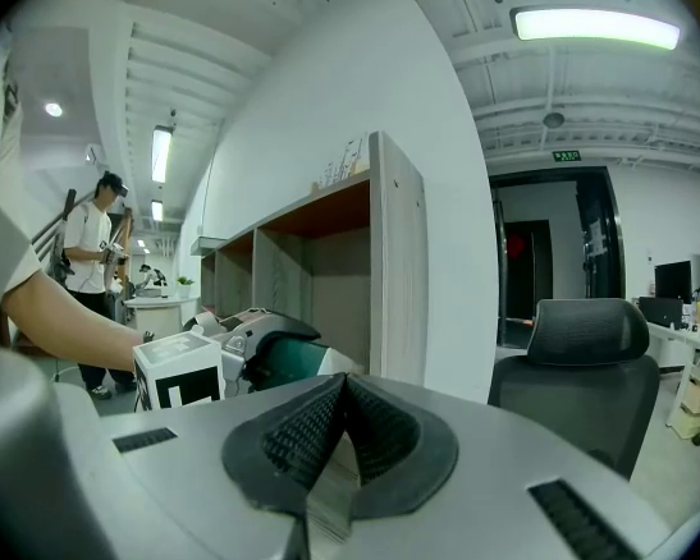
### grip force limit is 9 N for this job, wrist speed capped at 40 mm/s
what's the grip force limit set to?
9 N

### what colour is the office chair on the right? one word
Black

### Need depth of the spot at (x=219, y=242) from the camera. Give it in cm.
57.4 cm

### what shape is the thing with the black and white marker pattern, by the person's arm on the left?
Cube, or close to it

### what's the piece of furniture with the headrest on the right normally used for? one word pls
Sitting

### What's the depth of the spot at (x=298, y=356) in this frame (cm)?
20.1 cm

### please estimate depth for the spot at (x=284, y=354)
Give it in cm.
20.9 cm

